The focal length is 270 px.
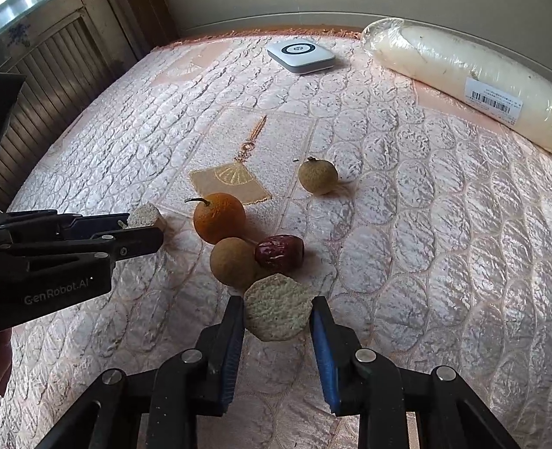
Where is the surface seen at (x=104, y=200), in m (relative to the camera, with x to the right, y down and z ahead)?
(-0.166, -0.025, 0.222)

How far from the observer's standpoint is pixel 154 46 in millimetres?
580

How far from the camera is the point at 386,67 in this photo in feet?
0.835

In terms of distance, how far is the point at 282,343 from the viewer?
134 millimetres

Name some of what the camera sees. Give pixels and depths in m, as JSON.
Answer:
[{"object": "date", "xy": [278, 257], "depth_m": 0.144}, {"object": "tan fruit", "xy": [231, 262], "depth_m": 0.142}]

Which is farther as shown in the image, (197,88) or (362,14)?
(362,14)

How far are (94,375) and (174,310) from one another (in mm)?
83

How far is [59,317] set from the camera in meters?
0.163

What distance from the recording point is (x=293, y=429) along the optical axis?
107 millimetres

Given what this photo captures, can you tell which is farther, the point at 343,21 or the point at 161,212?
the point at 343,21

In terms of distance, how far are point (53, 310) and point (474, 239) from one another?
9.14 inches

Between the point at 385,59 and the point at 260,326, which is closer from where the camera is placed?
the point at 260,326

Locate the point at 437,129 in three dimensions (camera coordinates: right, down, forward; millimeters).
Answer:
(143, -86, 198)

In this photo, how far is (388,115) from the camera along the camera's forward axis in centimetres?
21.5

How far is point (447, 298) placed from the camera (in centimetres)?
12.7

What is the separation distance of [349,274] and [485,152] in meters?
0.171

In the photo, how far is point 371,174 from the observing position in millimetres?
183

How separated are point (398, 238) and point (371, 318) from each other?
5.3 centimetres
